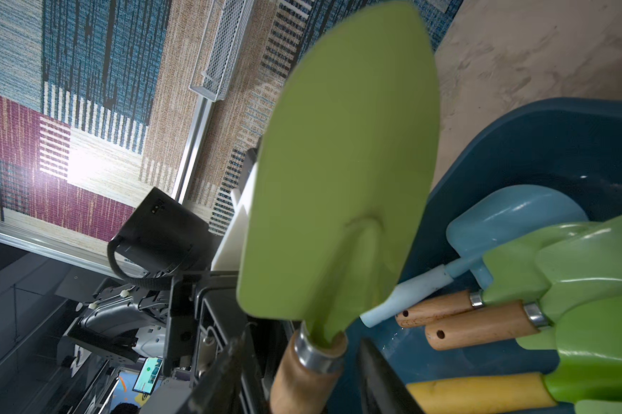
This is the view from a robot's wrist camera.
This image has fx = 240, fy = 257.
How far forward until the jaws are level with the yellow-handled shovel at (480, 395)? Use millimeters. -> 40 mm.
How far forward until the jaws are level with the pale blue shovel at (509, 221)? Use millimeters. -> 112 mm.
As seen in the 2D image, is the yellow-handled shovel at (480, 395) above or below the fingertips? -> Below.
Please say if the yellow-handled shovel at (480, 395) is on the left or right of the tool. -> Right.
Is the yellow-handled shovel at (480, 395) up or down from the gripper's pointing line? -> Down.
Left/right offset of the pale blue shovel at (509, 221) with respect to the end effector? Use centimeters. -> Right: 17.2 cm.
